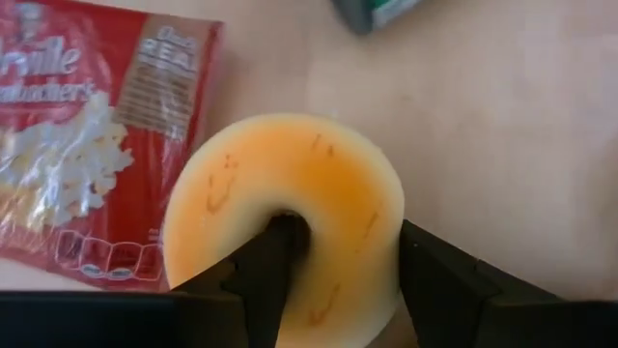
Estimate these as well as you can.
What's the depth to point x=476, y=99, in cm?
11.7 centimetres
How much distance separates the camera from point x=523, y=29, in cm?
11.7 centimetres
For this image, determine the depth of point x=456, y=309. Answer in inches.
2.6 inches
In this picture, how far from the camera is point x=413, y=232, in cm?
9.2 centimetres
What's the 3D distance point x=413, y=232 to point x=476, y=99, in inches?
2.4 inches
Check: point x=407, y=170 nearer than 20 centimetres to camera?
yes
